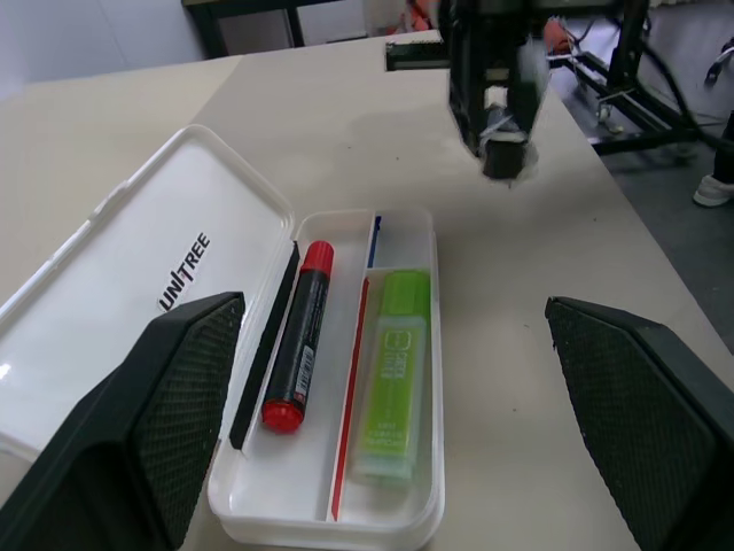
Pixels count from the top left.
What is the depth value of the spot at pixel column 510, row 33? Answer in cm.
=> 19.1cm.
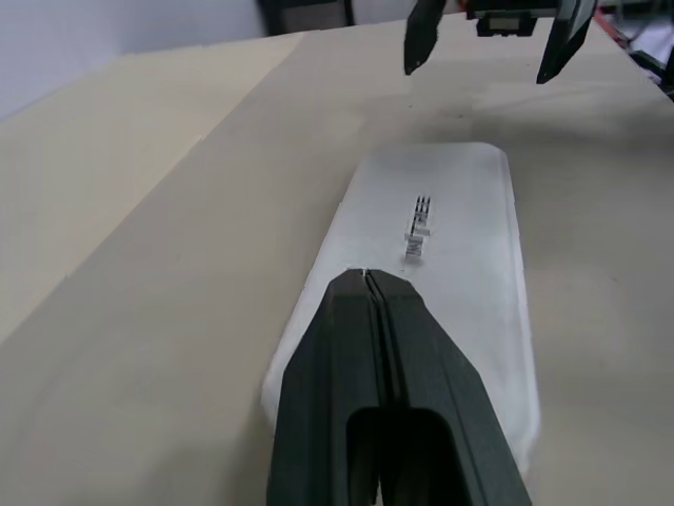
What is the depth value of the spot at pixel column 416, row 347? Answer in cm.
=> 6.5cm.
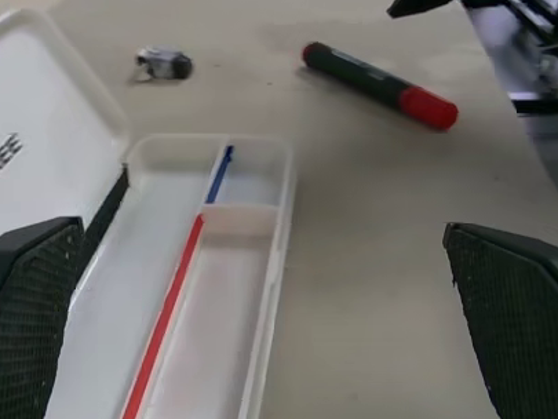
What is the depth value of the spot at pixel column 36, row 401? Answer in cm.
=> 7.5cm.
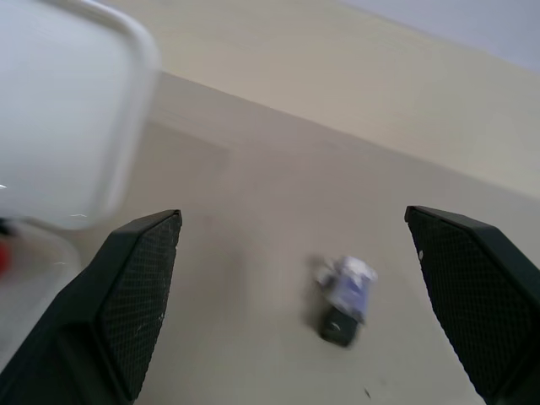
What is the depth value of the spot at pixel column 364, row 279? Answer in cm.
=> 17.0cm.
